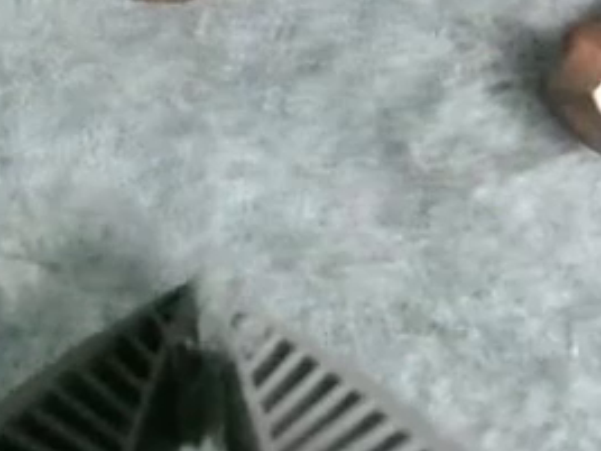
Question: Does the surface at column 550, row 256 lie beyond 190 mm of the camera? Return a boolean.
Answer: false

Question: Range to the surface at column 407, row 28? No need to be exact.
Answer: 133 mm

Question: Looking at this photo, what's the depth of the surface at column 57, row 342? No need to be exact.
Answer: 136 mm

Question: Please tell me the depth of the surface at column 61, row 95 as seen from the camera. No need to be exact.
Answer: 136 mm

